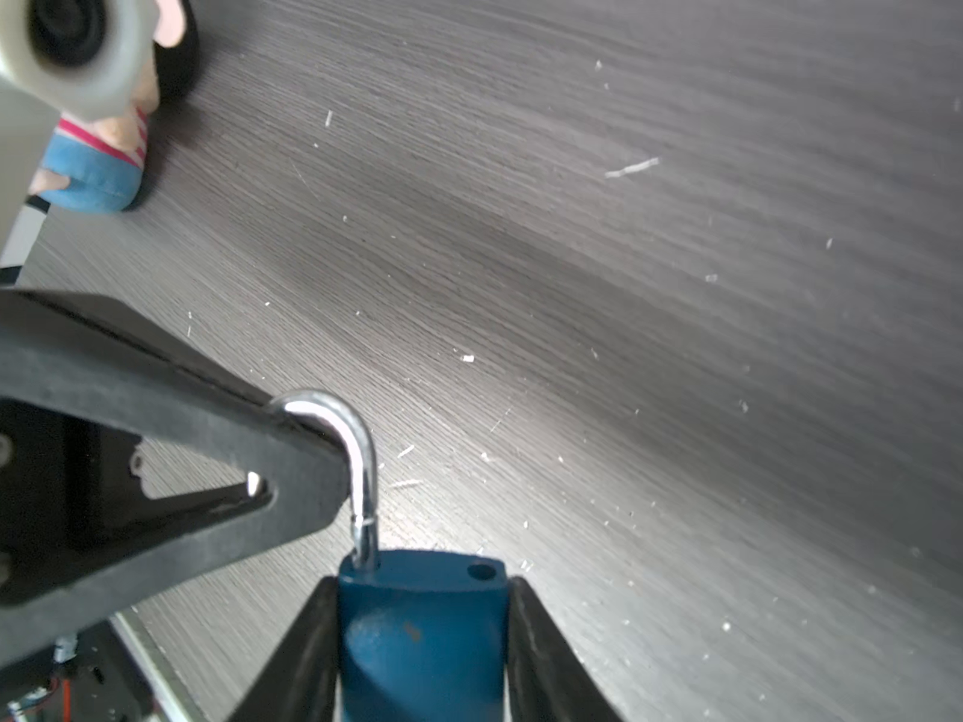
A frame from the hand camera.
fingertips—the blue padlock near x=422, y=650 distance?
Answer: about 1.5 centimeters
